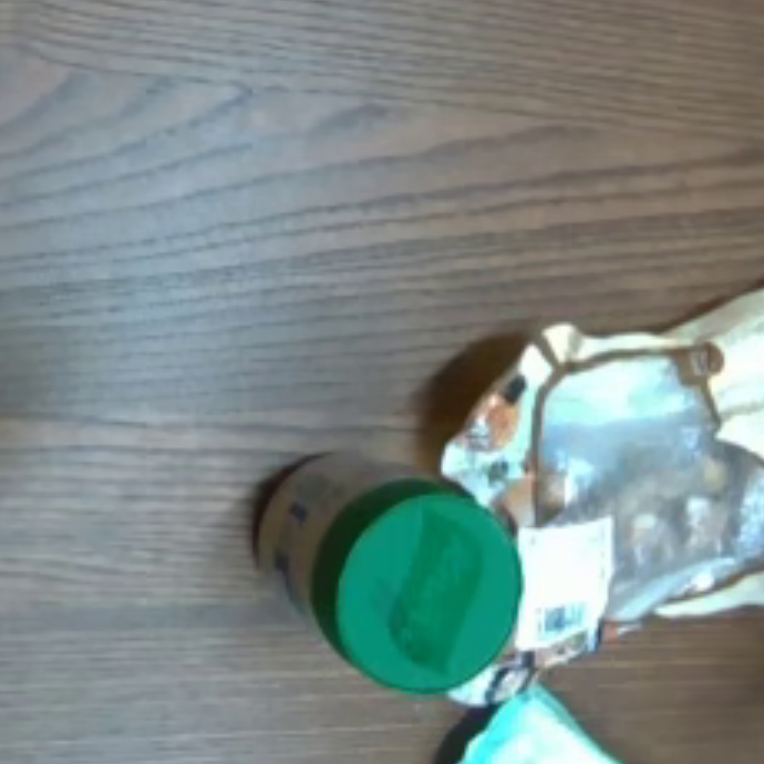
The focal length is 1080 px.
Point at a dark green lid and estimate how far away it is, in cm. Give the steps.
Location: (420, 586)
Edge pixels: (327, 542), (509, 633)
Span in the image = √((509 - 327)² + (633 - 542)²) = 203 px
Real span ≈ 6.6 cm
Depth = focal length · real span / span in the image = 1080 · 6.6 / 203 = 35.1 cm
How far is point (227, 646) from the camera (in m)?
0.410
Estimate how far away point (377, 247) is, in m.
0.415
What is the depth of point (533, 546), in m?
0.408
